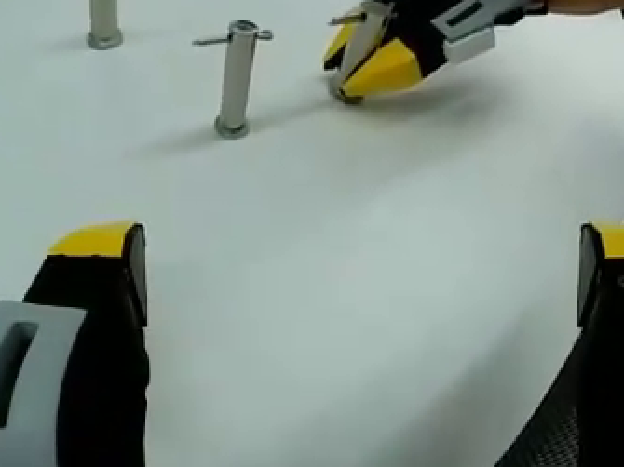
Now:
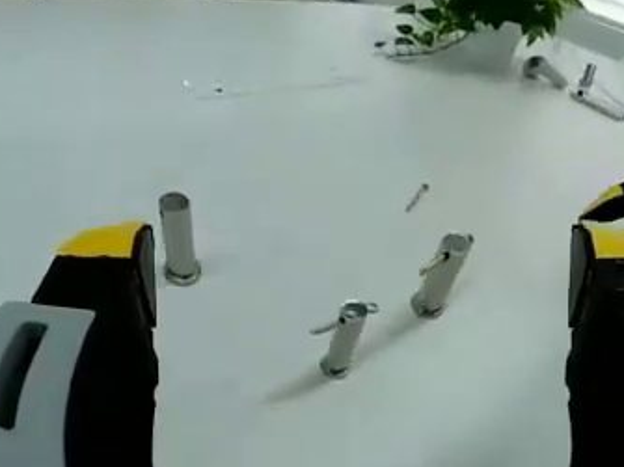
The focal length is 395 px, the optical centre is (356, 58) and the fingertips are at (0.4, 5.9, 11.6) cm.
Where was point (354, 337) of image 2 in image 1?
[246, 69]
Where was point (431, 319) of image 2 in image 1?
[347, 105]
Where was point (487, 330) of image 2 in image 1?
[407, 128]
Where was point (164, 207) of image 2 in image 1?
out of view
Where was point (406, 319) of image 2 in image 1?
[320, 101]
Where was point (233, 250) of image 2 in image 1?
[159, 28]
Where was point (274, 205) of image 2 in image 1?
out of view
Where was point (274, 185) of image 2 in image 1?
out of view
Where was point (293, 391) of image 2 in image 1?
[187, 143]
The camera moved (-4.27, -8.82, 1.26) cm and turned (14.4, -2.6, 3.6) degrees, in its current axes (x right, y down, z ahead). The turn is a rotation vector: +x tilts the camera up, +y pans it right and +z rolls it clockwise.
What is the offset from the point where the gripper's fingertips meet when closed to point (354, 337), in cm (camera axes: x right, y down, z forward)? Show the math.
Same point in image 1: (246, 69)
Lens distortion: too large to triangulate
Depth by eye ≈ 16.4 cm
Right of the camera ≈ -0.1 cm
Down from the camera ≈ 14.2 cm
From the fingertips = (right, down, depth) − fingertips = (-0.1, 14.2, 16.4) − (0.4, 5.9, 11.6) = (-0.5, 8.3, 4.8) cm
Between the fingers? no
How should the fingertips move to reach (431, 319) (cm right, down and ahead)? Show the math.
Same point in image 1: (347, 105)
Lens distortion: too large to triangulate
Depth by eye ≈ 22.7 cm
Right of the camera ≈ 5.1 cm
Down from the camera ≈ 18.1 cm
From the fingertips = (right, down, depth) − fingertips = (5.1, 18.1, 22.7) − (0.4, 5.9, 11.6) = (4.7, 12.2, 11.1) cm
Between the fingers? no
